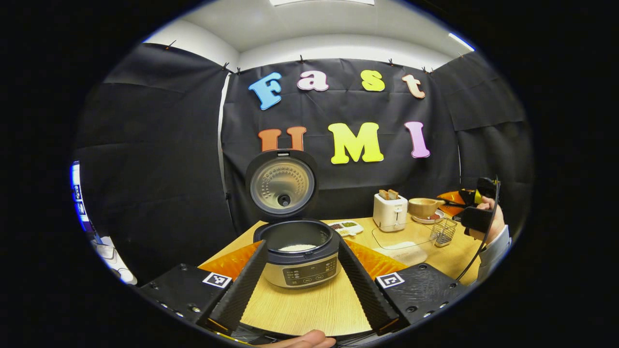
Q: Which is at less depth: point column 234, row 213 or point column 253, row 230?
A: Point column 253, row 230
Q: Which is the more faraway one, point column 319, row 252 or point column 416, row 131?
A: Point column 416, row 131
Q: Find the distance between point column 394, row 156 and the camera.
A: 84.5 cm
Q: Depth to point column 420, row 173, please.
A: 80.4 cm
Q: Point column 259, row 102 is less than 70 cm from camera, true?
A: No
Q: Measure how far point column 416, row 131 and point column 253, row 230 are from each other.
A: 117.0 cm
